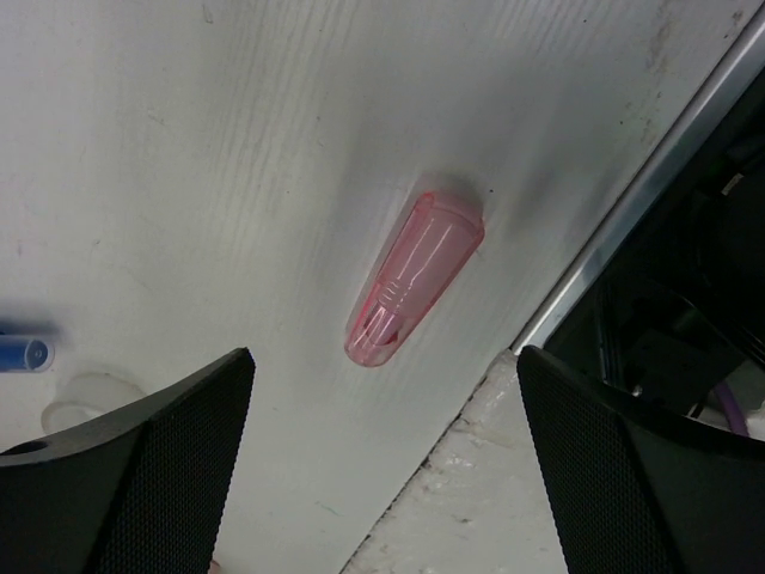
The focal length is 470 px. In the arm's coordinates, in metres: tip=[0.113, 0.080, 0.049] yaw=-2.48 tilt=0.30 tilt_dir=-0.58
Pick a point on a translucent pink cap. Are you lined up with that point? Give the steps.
Translucent pink cap: pixel (411, 279)
Where the gripper would land: (397, 287)
Error right in the picture ≈ 0.004 m
Error up in the picture ≈ 0.004 m
Picture right, in the arm's axes = (cos(yaw), sin(yaw)) = (cos(-2.48), sin(-2.48)) = (-0.789, -0.614)
Picture up, in the arm's axes = (-sin(yaw), cos(yaw)) = (0.614, -0.789)
Move = error right * picture right + error up * picture up = 0.004 * (-0.789, -0.614) + 0.004 * (0.614, -0.789) = (-0.001, -0.006) m
New position = tip + move = (0.113, 0.080) + (-0.001, -0.006) = (0.112, 0.074) m
Distance to move = sqrt((-0.001)^2 + (-0.006)^2) = 0.006 m
Lined up (within 0.02 m)? 0.006 < 0.02, so yes
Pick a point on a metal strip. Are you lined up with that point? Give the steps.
Metal strip: pixel (647, 203)
Where the gripper would land: (397, 287)
Error right in the picture ≈ 0.085 m
Error up in the picture ≈ 0.034 m
Picture right, in the arm's axes = (cos(yaw), sin(yaw)) = (cos(-2.48), sin(-2.48)) = (-0.789, -0.614)
Picture up, in the arm's axes = (-sin(yaw), cos(yaw)) = (0.614, -0.789)
Move = error right * picture right + error up * picture up = 0.085 * (-0.789, -0.614) + 0.034 * (0.614, -0.789) = (-0.046, -0.079) m
New position = tip + move = (0.113, 0.080) + (-0.046, -0.079) = (0.067, 0.001) m
Distance to move = sqrt((-0.046)^2 + (-0.079)^2) = 0.091 m
Lined up (within 0.02 m)? 0.091 >= 0.02, so no
